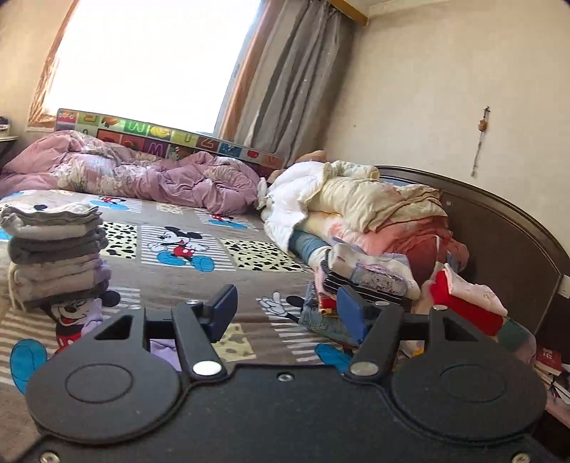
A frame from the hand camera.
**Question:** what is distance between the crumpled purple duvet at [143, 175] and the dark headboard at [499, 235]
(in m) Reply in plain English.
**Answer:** Measured in 3D, the distance from the crumpled purple duvet at [143, 175] to the dark headboard at [499, 235] is 1.787m.

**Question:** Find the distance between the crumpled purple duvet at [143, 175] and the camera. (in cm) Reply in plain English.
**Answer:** The crumpled purple duvet at [143, 175] sits 128.2cm from the camera.

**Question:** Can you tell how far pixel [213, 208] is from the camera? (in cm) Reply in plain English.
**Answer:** Relative to the camera, pixel [213, 208] sits at a depth of 142.1cm.

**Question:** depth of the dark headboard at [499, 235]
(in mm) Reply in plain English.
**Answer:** Along the camera's viewing axis, the dark headboard at [499, 235] is 881mm out.

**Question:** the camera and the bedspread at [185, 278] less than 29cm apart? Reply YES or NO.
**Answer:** NO

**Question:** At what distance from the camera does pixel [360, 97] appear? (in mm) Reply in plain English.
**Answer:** Pixel [360, 97] has a depth from the camera of 1784mm.

